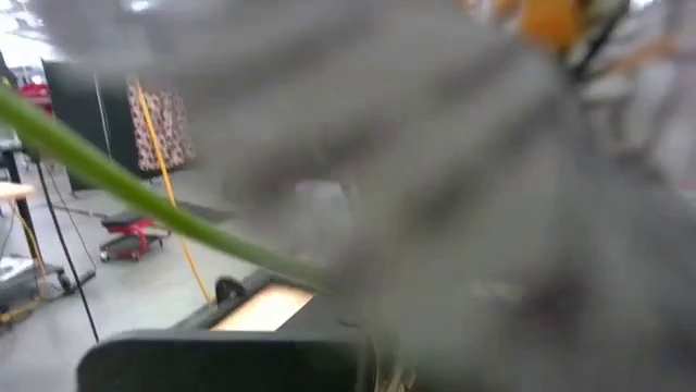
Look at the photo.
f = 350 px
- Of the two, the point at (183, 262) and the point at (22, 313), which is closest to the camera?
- The point at (22, 313)
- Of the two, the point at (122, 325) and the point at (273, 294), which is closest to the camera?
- The point at (273, 294)
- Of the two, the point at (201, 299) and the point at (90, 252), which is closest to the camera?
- The point at (201, 299)
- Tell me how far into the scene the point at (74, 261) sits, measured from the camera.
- 2.70 m
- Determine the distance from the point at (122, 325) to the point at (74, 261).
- 1.09 m
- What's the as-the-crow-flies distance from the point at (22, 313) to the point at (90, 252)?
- 0.83 m
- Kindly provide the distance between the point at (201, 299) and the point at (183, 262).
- 0.66 m
